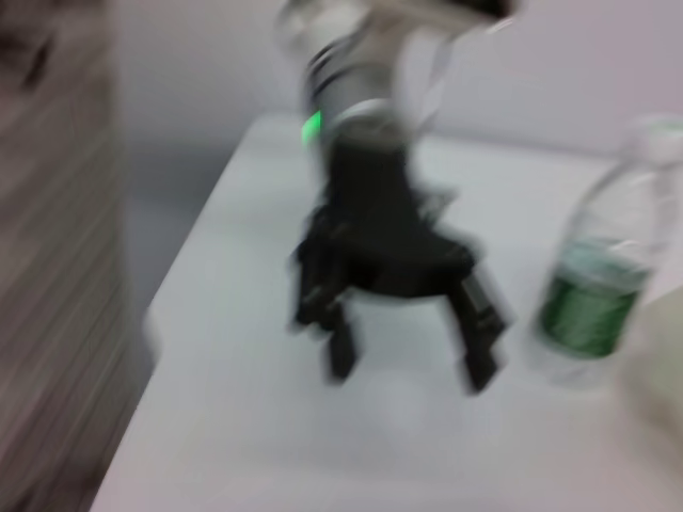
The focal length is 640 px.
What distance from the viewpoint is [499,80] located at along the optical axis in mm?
771

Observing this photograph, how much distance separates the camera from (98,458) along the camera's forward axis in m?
1.249

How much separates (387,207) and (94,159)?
1983 millimetres

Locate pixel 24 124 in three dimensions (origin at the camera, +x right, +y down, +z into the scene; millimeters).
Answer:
(-1099, -453, 2209)

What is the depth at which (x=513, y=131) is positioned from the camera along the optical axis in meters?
0.782

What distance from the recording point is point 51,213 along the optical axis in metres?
1.849

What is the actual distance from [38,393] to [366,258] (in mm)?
1278

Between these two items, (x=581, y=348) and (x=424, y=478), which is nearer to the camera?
(x=424, y=478)

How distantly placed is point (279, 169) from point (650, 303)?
0.350m

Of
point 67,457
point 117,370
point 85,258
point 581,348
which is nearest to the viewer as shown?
point 581,348

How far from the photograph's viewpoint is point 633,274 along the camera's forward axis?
0.393 meters

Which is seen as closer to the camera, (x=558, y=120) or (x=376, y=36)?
(x=376, y=36)

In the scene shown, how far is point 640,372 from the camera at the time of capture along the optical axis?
45.4cm

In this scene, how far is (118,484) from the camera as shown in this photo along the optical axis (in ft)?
1.095

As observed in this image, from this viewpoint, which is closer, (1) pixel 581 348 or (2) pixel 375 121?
(2) pixel 375 121

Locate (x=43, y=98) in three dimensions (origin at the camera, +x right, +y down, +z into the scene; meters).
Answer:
(-1.114, -0.581, 2.380)

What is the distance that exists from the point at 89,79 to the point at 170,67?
6.514ft

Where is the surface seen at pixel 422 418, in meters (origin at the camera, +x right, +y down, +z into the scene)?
(0.045, 0.098, 0.394)

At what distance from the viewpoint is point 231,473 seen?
1.139 feet

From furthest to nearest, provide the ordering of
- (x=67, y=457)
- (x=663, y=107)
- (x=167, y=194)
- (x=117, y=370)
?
(x=117, y=370) > (x=67, y=457) > (x=167, y=194) > (x=663, y=107)

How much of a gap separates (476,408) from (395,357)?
62 millimetres

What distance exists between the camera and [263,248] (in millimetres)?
520

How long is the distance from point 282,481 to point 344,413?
6.0cm
